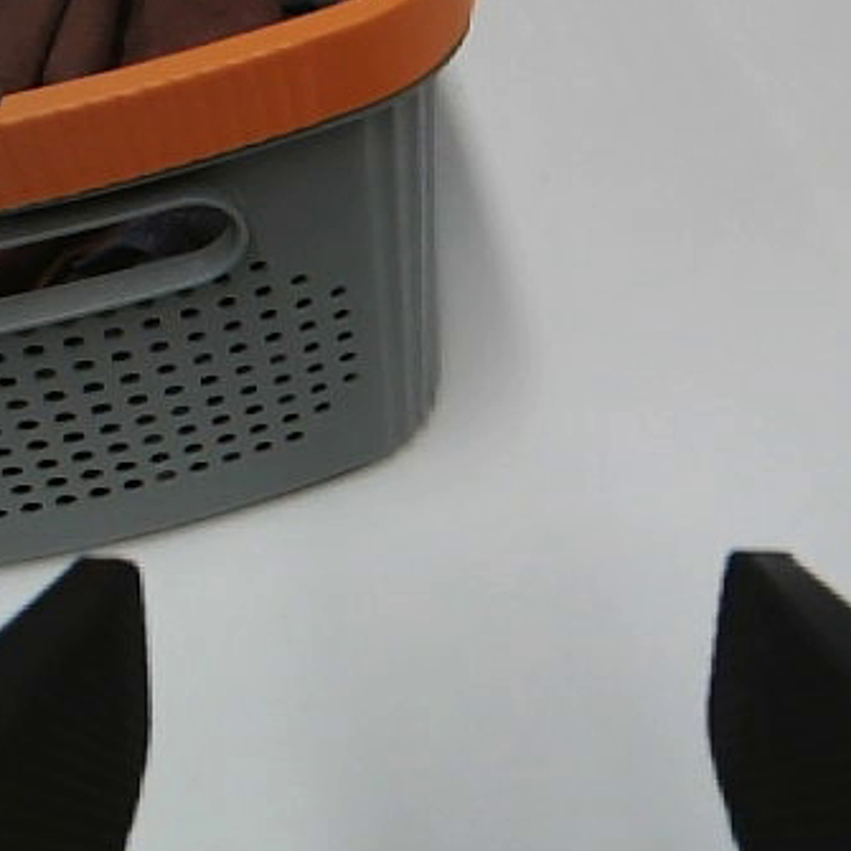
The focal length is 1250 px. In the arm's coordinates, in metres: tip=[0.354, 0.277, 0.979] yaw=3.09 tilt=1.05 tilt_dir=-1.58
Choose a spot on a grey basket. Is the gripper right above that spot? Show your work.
Grey basket: pixel (74, 397)
Spot straight below the gripper: below the picture
Error right in the picture ≈ -0.103 m
Error up in the picture ≈ 0.150 m
Picture right, in the arm's axes = (cos(yaw), sin(yaw)) = (cos(3.09), sin(3.09)) = (-0.999, 0.052)
Picture up, in the arm's axes = (-sin(yaw), cos(yaw)) = (-0.052, -0.999)
Move = error right × picture right + error up × picture up = -0.103 × (-0.999, 0.052) + 0.150 × (-0.052, -0.999) = (0.095, -0.155) m
Goal = tip + move = (0.354, 0.277) + (0.095, -0.155) = (0.449, 0.122) m
Length of the move = √(0.095² + (-0.155)²) = 0.182 m
Lined up (within 0.02 m)? 0.182 ≥ 0.02, so no
